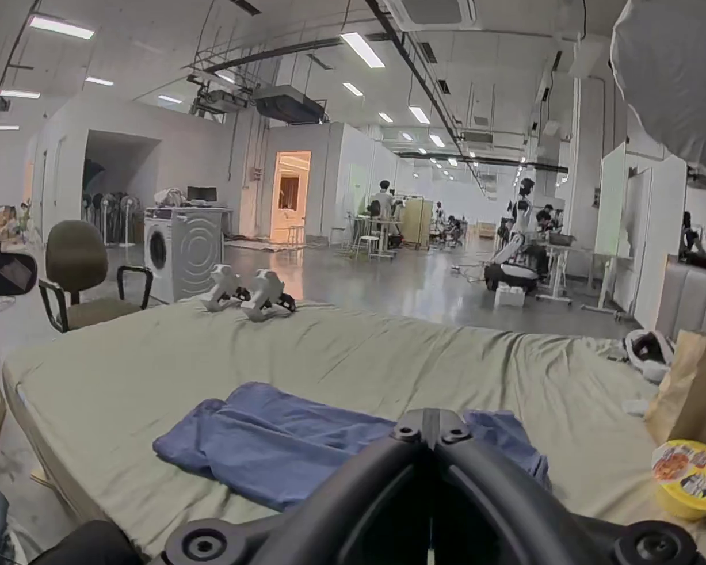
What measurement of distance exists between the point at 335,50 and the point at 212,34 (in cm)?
298.6

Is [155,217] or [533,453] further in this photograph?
[155,217]

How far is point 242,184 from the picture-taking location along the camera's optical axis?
7.63 m

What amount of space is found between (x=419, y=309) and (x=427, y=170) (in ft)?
17.14

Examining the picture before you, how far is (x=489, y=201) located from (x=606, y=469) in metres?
7.26

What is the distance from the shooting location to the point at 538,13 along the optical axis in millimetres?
4019

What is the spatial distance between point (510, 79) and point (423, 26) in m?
4.67

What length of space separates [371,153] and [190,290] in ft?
20.27

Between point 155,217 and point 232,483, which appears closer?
point 232,483

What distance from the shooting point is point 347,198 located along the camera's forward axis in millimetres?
7622

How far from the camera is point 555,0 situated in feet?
11.48

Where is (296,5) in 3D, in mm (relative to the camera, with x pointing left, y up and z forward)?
(1508, 5491, 5090)

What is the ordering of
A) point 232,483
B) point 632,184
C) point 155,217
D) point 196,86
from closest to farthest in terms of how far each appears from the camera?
point 232,483, point 155,217, point 632,184, point 196,86

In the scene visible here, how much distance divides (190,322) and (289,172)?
7560 millimetres

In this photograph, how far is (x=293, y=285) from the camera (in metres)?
4.08

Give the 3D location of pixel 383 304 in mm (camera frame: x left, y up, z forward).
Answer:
(-320, -229, 3471)

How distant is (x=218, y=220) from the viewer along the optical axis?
9.700 ft

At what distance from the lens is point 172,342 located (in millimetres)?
925

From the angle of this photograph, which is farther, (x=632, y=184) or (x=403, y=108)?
(x=403, y=108)

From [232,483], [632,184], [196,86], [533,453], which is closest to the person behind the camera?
[232,483]

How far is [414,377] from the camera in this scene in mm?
802

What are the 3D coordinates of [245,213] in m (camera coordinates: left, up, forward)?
(2.698, 1.657, 7.862)

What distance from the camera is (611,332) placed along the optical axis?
241.2 cm
